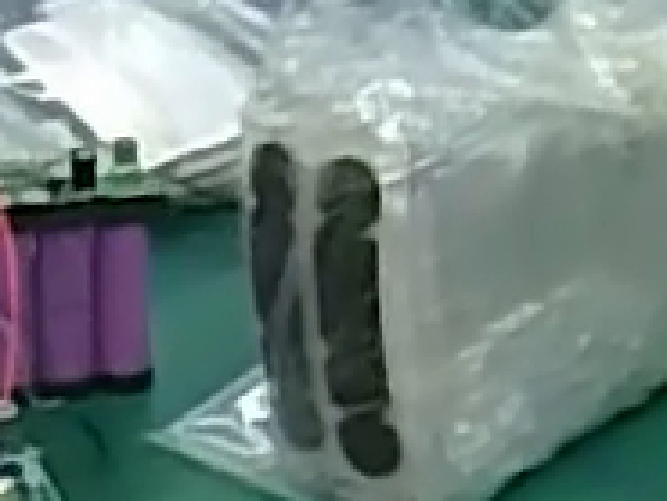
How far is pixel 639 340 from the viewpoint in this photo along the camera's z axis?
0.787m

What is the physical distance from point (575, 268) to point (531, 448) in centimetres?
6.8

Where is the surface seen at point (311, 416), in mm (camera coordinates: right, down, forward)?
(-7, 58, 731)

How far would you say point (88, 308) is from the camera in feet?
2.594

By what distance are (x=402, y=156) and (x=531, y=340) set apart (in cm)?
9.1

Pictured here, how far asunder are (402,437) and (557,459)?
0.084m

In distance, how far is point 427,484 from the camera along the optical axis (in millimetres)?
712

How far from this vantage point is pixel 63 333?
778 mm

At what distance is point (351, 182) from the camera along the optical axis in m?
0.691

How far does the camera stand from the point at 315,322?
0.718 metres

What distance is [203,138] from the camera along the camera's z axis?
0.958m

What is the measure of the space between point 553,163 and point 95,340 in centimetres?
19.0

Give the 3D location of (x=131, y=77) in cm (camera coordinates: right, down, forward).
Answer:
(-9.5, -8.2, 99.3)

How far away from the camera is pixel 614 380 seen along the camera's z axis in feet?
2.539

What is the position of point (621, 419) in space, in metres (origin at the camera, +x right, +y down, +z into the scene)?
(0.110, 0.065, 0.794)

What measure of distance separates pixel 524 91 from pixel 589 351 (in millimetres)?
109

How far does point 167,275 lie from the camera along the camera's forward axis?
3.216 ft
